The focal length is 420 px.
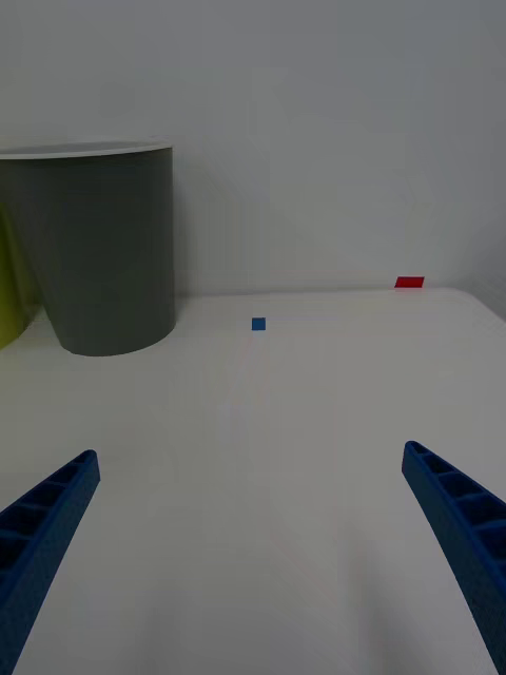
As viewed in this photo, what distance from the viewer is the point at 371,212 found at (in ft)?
2.017

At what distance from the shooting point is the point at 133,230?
1.453ft

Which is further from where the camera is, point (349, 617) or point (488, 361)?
point (488, 361)

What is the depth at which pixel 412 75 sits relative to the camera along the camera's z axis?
0.524 m

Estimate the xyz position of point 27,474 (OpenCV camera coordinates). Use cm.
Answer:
(-18.5, 11.2, 34.3)

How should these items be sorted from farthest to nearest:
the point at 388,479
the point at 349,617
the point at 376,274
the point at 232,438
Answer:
the point at 376,274 → the point at 232,438 → the point at 388,479 → the point at 349,617

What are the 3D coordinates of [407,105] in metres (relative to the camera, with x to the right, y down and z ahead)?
(0.210, -0.311, 0.543)

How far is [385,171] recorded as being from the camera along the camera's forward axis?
0.585 m

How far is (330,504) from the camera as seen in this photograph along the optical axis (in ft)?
1.019

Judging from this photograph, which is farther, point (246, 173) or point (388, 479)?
point (246, 173)

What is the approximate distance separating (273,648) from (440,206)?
0.603 m

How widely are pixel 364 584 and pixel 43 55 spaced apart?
25.15 inches

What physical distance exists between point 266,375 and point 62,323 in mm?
251

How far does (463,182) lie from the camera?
1.966 ft

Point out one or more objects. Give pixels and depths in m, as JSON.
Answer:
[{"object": "gray bin", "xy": [99, 253], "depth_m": 0.438}]

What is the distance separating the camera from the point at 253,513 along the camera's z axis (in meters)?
0.305

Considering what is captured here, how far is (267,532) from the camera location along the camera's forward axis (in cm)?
29.1

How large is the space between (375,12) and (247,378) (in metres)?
0.461
